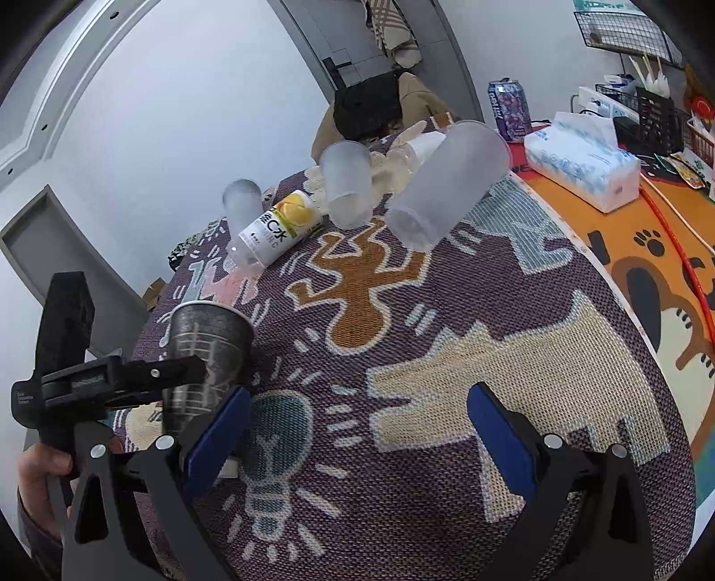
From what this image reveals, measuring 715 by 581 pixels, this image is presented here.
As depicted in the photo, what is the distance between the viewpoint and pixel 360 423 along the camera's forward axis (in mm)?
172

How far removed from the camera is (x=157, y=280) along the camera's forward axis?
7.291 ft

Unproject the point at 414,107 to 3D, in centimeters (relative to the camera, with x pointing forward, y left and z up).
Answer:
(65.9, -17.0, 59.8)

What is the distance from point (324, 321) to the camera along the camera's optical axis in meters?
0.253

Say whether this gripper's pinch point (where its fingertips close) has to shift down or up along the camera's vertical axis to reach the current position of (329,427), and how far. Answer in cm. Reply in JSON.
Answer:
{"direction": "down", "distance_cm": 4.9}

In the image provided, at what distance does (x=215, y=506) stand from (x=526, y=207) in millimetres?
406

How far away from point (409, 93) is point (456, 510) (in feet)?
3.098

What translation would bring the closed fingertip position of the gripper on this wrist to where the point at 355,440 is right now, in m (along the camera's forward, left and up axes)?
(0.035, 0.003, -0.052)

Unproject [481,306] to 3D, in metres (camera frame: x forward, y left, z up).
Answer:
(0.190, -0.092, -0.001)

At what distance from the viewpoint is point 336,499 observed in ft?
0.464

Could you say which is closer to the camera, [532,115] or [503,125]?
[503,125]

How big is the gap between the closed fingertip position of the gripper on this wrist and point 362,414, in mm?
61

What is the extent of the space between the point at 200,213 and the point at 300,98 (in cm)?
114.1

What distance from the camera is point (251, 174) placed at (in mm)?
1628

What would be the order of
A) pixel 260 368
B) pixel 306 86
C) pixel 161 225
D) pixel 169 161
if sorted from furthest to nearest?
pixel 161 225 → pixel 169 161 → pixel 306 86 → pixel 260 368

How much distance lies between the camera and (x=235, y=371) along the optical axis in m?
0.202

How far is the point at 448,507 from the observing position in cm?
11.4

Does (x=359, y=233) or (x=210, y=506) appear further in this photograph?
(x=359, y=233)

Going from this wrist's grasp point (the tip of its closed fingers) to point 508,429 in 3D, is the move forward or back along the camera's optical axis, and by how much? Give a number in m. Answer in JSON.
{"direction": "back", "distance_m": 0.054}

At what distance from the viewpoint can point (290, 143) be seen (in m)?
1.498

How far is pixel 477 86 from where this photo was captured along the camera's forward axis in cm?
116.1

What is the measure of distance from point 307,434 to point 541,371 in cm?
16.5

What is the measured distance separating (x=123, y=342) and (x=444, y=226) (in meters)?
2.946

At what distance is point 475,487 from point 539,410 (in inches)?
2.24

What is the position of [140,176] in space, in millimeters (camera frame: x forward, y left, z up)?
(1452, 1687, 1009)

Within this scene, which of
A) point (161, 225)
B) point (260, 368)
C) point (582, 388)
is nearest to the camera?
point (582, 388)

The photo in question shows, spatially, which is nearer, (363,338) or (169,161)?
(363,338)
